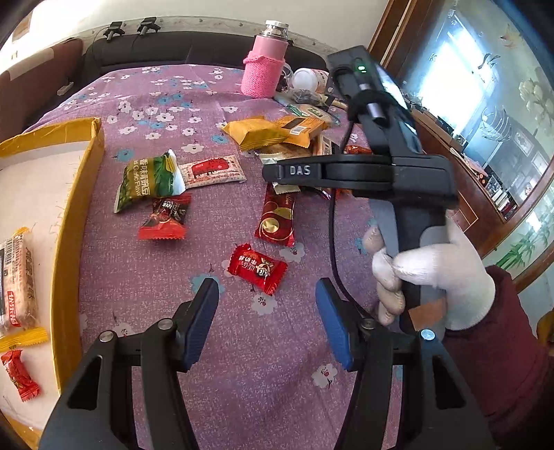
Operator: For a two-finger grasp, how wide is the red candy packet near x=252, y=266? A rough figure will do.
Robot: ~2cm
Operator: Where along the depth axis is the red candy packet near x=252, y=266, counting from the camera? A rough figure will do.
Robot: ~16cm
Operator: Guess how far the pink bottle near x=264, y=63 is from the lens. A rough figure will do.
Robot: ~34cm
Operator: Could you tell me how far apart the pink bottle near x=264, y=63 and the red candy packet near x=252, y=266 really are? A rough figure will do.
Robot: ~40cm
